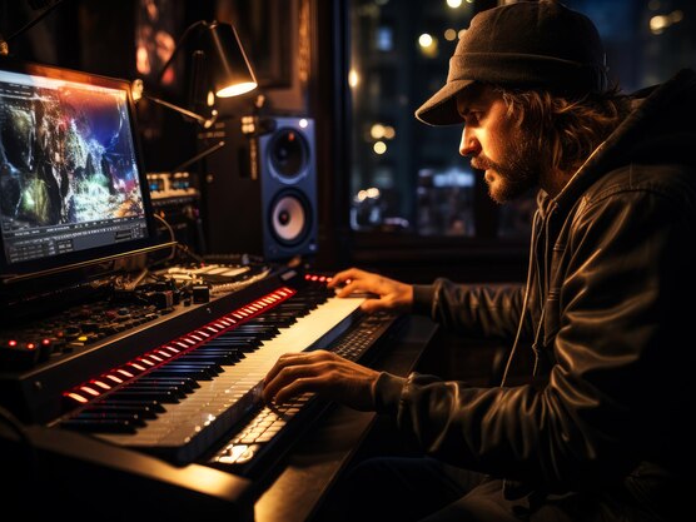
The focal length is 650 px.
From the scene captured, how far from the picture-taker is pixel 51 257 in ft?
4.08

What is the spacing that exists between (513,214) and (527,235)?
0.22 metres

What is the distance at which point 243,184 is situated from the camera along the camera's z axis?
248cm

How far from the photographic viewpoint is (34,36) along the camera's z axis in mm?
2164

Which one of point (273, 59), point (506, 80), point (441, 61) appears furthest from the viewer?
point (441, 61)

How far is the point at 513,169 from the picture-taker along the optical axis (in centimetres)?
132

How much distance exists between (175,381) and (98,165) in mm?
580

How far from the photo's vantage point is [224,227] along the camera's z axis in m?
2.52

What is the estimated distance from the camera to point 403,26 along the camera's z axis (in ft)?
60.1

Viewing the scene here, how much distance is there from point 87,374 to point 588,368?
2.51ft

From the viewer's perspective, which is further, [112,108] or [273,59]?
[273,59]

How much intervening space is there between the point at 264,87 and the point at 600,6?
7.94ft

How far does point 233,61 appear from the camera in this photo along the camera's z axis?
2.11 m

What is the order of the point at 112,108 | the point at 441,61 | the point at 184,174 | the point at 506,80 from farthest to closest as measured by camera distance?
1. the point at 441,61
2. the point at 184,174
3. the point at 112,108
4. the point at 506,80

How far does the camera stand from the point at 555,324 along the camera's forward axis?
1203 millimetres

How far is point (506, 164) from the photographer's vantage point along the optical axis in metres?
1.32

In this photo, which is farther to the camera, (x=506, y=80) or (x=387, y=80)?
(x=387, y=80)

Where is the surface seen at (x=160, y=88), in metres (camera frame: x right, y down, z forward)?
(-0.79, -0.73, 2.77)

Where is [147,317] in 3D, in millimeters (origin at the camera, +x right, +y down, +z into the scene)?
(-393, 110, 1277)

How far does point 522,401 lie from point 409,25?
60.7ft

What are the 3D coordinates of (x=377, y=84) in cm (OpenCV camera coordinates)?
(92, -553, 2043)

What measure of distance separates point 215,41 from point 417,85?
60.8ft

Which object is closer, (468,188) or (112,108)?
(112,108)
